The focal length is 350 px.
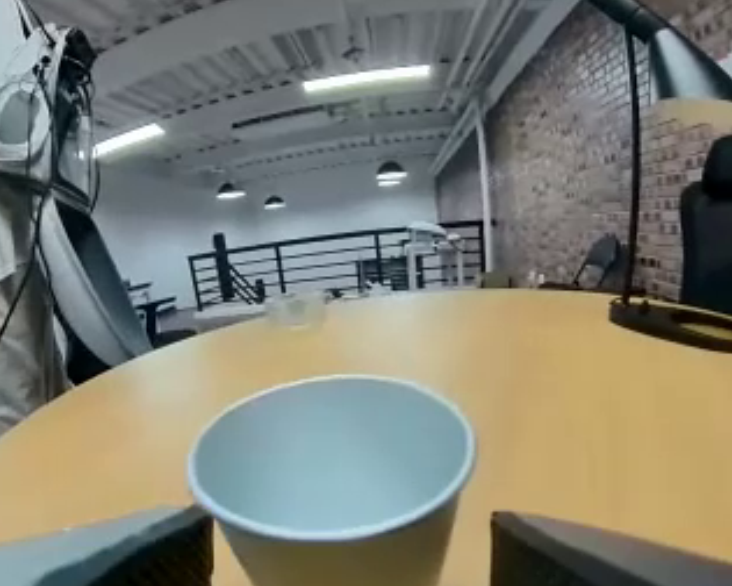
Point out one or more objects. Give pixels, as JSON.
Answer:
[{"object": "cup", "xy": [335, 526]}]

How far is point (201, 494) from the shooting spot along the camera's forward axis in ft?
0.205

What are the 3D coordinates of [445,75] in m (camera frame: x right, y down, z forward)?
(0.966, -2.651, 3.978)

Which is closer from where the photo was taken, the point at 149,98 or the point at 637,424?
the point at 637,424

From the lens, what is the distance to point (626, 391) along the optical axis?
26.0cm

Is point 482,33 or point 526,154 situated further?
point 526,154

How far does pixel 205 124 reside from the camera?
4.112 metres

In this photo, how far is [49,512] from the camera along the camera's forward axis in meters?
0.156

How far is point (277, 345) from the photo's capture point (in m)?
0.514

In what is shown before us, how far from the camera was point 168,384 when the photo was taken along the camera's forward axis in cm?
38.4

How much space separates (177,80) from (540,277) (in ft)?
13.893

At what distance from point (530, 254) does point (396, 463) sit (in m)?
3.707

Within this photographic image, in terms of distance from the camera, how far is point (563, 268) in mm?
2735

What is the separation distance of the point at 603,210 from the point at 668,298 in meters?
0.812

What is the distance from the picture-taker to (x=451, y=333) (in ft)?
1.593

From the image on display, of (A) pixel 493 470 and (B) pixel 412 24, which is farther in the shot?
(B) pixel 412 24

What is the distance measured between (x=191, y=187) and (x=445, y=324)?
5.564 m

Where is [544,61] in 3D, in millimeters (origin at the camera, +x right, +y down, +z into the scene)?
(1493, -1962, 2573)
